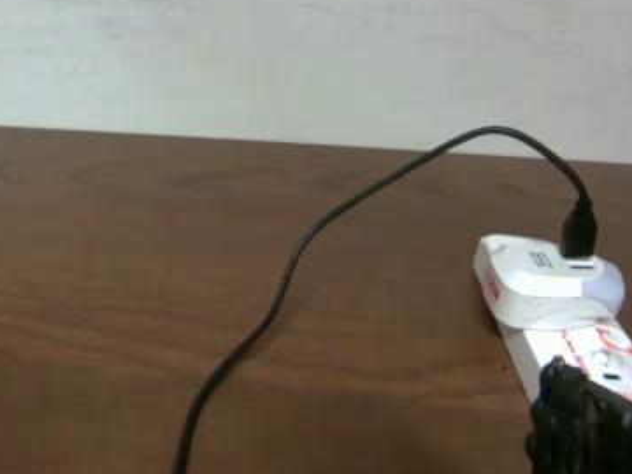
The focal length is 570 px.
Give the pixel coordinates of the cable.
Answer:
(278,297)

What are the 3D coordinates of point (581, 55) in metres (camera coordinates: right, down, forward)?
(0.253, -0.176, 0.585)

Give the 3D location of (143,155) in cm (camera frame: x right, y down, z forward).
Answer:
(-17.9, -8.4, 56.8)

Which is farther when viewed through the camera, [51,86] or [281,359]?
[51,86]

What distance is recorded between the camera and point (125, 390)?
1.017 ft

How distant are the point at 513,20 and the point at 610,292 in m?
0.33

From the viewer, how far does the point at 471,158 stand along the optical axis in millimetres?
619

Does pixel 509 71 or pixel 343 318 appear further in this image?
pixel 509 71

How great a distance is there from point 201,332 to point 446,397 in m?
0.15

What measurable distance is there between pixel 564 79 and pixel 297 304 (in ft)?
1.26

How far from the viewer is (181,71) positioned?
58.3cm

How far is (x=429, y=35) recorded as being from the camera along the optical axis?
572 millimetres

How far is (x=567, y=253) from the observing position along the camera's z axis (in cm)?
35.5

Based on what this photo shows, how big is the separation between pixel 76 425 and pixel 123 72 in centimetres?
41.2

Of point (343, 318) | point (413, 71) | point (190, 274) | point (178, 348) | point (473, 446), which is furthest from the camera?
point (413, 71)

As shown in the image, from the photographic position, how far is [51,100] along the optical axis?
0.60m

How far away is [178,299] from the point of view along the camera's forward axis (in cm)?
38.2

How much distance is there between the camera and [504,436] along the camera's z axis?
1.030 feet
